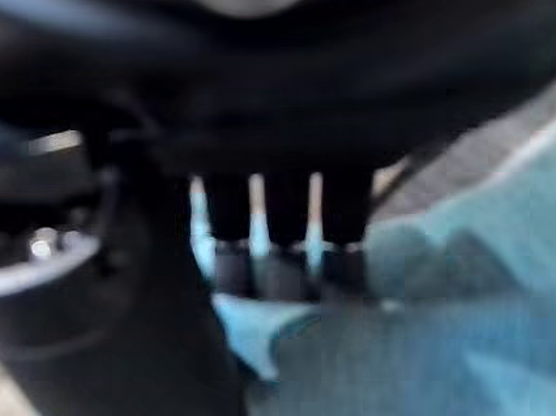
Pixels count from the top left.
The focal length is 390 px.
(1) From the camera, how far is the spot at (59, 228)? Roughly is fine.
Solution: Approximately 7 centimeters
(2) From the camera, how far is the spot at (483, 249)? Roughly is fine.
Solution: Approximately 15 centimeters
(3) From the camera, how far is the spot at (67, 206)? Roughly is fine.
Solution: Approximately 7 centimeters
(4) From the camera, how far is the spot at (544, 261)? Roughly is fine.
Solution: Approximately 14 centimeters
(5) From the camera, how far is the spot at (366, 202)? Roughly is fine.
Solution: Approximately 14 centimeters
